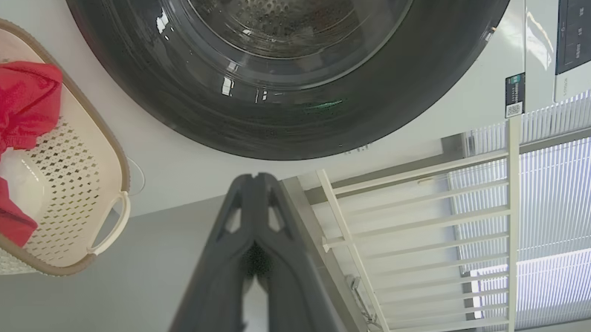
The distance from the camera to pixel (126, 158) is 544 millimetres.
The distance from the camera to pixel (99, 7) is 364 millimetres.
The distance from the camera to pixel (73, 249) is 427 millimetres.
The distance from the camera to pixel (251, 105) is 467 millimetres.
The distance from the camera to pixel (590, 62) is 483 millimetres.
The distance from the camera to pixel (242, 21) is 440 millimetres.
